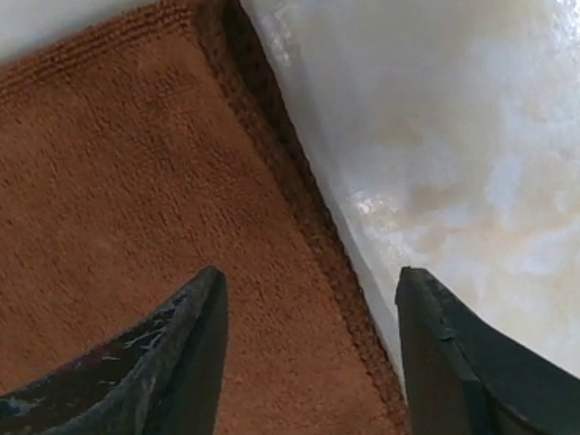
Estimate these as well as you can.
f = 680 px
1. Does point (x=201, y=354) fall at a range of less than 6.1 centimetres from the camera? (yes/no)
no
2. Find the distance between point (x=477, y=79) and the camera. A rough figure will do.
roughly 15 centimetres
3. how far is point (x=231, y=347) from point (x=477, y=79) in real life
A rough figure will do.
roughly 10 centimetres
